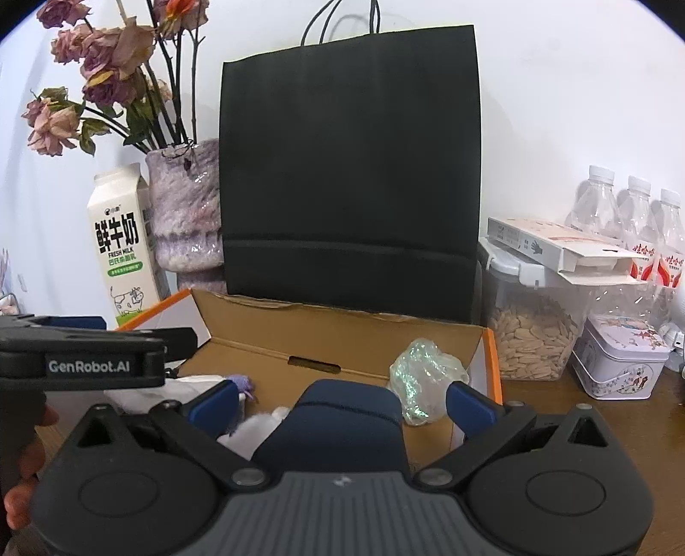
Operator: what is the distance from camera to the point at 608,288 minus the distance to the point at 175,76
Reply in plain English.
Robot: Depth difference is 2.0 in.
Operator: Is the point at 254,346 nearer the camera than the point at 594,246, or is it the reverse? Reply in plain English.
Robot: The point at 594,246.
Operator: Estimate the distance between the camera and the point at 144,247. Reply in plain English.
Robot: That's 12.7 in.
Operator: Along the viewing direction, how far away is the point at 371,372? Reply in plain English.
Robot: 12.0 in, roughly.
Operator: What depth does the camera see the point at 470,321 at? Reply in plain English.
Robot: The depth is 10.5 in.
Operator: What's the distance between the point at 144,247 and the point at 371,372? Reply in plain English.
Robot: 11.8 in
